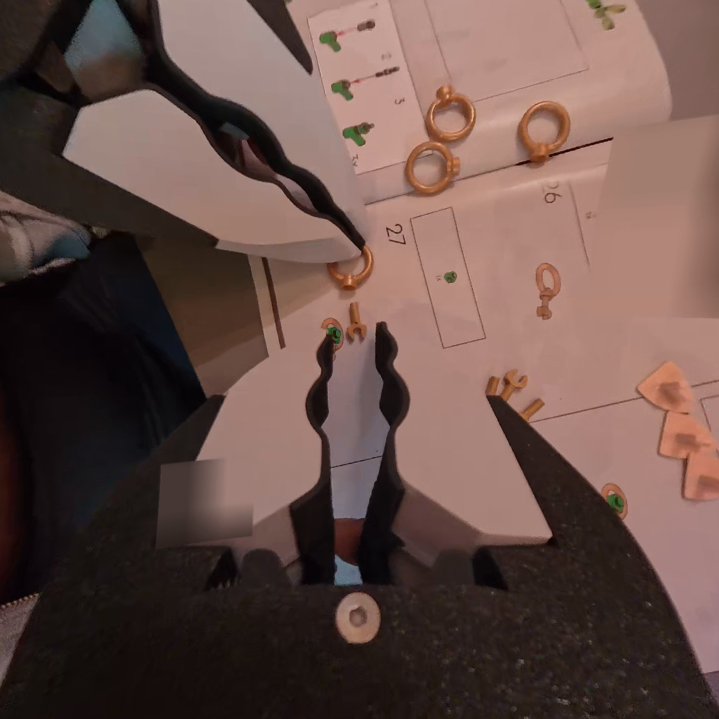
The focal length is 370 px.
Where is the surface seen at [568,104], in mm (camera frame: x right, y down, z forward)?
(83, -102, 149)

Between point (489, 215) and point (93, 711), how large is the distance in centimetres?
16.5

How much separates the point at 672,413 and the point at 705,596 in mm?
64

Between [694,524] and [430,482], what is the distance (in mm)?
127

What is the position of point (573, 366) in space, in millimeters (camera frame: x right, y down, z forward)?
(81, 3, 141)

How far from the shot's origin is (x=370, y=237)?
152 mm

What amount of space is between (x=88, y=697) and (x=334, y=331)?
0.120 meters

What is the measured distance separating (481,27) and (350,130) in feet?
0.229

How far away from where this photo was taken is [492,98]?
151 mm

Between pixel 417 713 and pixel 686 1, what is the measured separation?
0.807 ft

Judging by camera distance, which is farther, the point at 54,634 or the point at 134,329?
the point at 134,329

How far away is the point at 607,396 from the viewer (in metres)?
0.139

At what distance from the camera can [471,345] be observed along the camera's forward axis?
14.5 centimetres

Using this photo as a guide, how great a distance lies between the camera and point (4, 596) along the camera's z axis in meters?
0.172

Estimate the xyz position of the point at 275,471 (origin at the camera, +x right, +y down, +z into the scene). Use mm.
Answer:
(-17, 22, 74)

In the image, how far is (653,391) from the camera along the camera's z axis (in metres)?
0.137

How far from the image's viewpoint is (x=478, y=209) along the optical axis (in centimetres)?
14.9

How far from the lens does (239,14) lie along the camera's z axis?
99 mm

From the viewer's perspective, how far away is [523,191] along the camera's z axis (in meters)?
0.148

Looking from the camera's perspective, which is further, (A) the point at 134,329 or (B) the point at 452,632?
(A) the point at 134,329
